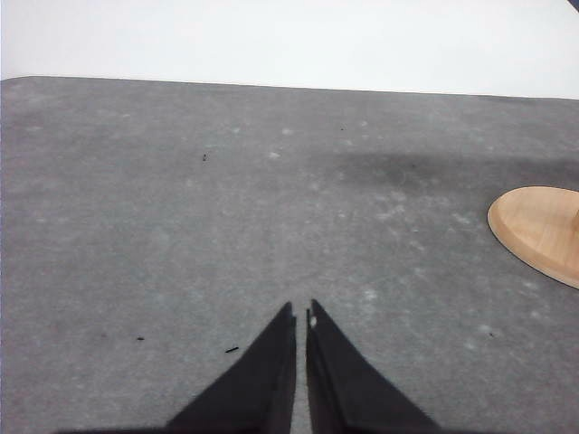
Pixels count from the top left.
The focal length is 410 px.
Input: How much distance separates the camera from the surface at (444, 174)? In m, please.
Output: 0.459
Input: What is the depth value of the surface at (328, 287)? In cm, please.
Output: 29.5
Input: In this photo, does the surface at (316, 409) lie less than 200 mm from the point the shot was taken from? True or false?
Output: true
